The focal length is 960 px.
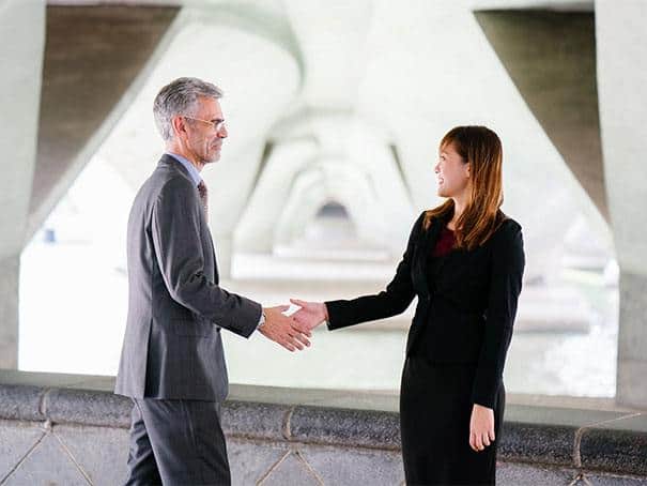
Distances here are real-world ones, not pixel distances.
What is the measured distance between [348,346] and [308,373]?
7.80ft

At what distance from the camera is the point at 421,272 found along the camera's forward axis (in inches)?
103

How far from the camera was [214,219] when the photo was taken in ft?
80.3

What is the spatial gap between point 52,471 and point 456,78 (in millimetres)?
12712

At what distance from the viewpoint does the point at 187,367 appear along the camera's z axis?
2.60m

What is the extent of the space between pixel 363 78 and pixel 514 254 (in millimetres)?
16070

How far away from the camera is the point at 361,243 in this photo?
54427 mm

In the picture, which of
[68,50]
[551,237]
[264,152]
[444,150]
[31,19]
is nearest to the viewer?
[444,150]

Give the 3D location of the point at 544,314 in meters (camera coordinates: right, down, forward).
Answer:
(4.14, 1.33, 17.87)

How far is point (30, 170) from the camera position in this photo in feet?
36.0

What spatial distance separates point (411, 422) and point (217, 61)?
1316 cm

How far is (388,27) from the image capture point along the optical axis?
14.2 m

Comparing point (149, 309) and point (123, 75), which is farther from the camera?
point (123, 75)

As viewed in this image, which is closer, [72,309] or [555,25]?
[555,25]

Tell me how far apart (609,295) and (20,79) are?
21.7 metres

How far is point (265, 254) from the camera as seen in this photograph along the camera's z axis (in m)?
39.1

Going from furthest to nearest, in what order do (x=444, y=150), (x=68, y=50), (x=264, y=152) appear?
(x=264, y=152) → (x=68, y=50) → (x=444, y=150)

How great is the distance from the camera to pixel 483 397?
7.95 feet

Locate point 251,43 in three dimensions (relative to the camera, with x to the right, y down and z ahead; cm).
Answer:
(-108, -301, 1447)

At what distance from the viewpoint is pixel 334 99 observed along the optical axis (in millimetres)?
20812

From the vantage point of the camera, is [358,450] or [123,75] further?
[123,75]

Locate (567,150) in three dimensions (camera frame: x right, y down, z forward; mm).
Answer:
(2880, -1093, 11290)

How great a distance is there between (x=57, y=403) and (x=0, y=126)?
7.10m
